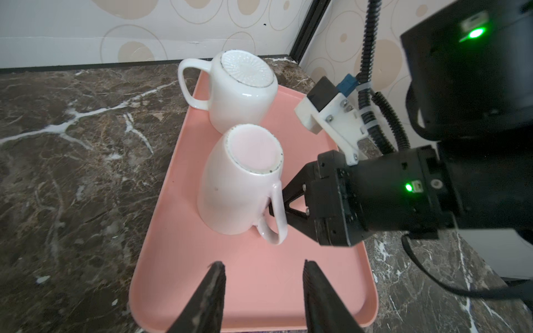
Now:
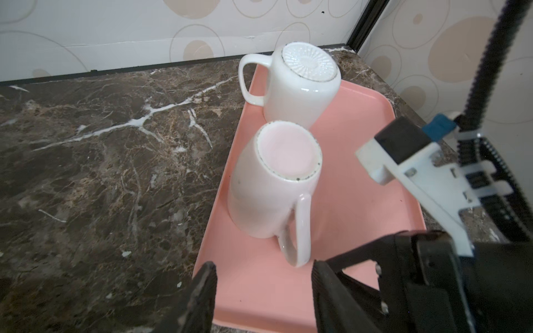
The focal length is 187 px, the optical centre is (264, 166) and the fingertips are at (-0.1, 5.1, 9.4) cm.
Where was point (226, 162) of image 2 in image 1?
[168, 167]
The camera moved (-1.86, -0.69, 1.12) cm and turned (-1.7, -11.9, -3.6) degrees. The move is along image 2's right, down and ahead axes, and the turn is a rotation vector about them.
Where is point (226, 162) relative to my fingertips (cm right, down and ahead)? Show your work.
Match in image 1: (168, 167)
Lens distortion: small
With the camera's turn undone = (168, 167) rotated by (1.7, 11.9, 3.6) degrees = (213, 157)
Parallax in x = 213 - 226 = -13 px
Pixels from centre = 213 - 264 = -51 px
Depth = (focal length * move right - pixels from centre * move ahead) / parallax = (187 * (-1.86) - (-51) * 1.12) / (-13) = (-347.82 - (-57.12)) / (-13) = -290.7 / (-13) = 22.4 cm
Right of the camera = (x - centre x) * depth / focal length = (226 - 264) * 22.4 / 187 = -4.6 cm
Down from the camera = (y - centre y) * depth / focal length = (162 - 166) * 22.4 / 187 = -0.5 cm
Offset = (right, down, depth) - fingertips = (-4.6, -0.5, 22.4) - (-0.1, 5.1, 9.4) = (-4.5, -5.6, 13.0) cm
Between the fingers? no
